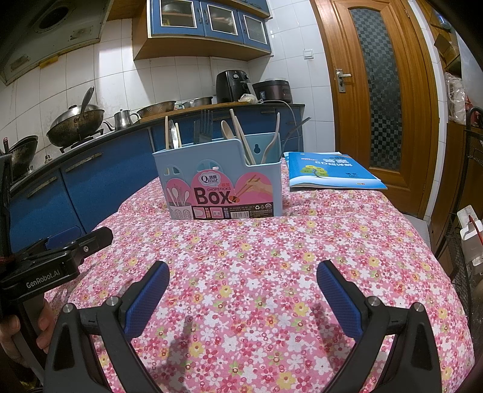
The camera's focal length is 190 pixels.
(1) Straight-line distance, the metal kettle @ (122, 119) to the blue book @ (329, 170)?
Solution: 106.0cm
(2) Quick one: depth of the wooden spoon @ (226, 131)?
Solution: 25.4cm
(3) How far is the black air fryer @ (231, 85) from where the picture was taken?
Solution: 102.2cm
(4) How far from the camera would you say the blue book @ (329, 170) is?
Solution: 36.7cm
